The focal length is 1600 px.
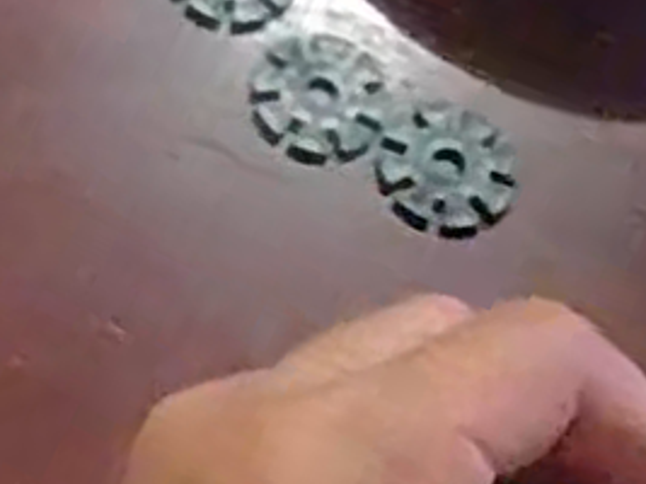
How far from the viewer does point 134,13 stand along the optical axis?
0.371m

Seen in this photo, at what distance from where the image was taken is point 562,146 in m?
0.382

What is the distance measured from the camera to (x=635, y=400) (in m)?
0.233

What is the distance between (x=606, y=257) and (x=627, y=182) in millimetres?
21

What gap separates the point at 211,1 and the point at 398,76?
47 mm

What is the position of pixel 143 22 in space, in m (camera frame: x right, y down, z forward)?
(-0.042, -0.051, 0.370)

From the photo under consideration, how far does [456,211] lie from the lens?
1.206ft

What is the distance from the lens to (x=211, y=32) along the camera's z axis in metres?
0.373

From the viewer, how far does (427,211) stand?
366 mm

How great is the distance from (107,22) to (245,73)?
0.113ft

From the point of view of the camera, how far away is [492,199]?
0.370m

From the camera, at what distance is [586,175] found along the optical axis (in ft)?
1.247

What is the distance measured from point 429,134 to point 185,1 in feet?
0.213

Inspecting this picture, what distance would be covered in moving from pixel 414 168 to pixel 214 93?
0.049m

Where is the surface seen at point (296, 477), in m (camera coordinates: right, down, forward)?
(-0.004, 0.030, 0.209)

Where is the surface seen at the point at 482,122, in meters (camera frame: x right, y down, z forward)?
(0.037, -0.028, 0.379)

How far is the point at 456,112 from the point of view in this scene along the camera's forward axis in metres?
0.378
